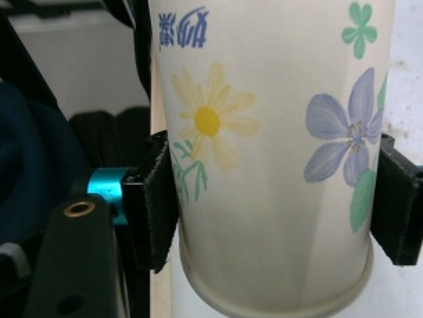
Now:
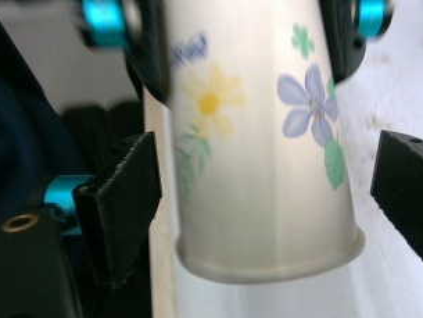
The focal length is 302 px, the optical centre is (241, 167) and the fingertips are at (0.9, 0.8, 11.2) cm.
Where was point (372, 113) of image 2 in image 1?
[387, 120]
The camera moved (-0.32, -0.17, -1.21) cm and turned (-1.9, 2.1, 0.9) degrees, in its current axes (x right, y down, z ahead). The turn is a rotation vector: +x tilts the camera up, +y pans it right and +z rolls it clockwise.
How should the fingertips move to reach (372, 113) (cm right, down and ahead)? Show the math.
Match in image 1: (387, 120)
Lens distortion: small
Without the rotation = (387, 120) rotated by (1.9, -2.1, -0.9) degrees = (374, 108)
Shift in y = 108 − 113 = -5 px, too small to triangulate
Depth by eye ≈ 25.3 cm
Right of the camera = (x − centre x) × depth ÷ focal length = (372 − 241) × 25.3 ÷ 302 = 11.0 cm
Down from the camera = (y − centre y) × depth ÷ focal length = (113 − 167) × 25.3 ÷ 302 = -4.5 cm
From the fingertips = (right, down, depth) − fingertips = (11.0, -4.5, 25.3) − (0.9, 0.8, 11.2) = (10.1, -5.3, 14.1) cm
Is that point where the fingertips would close? no
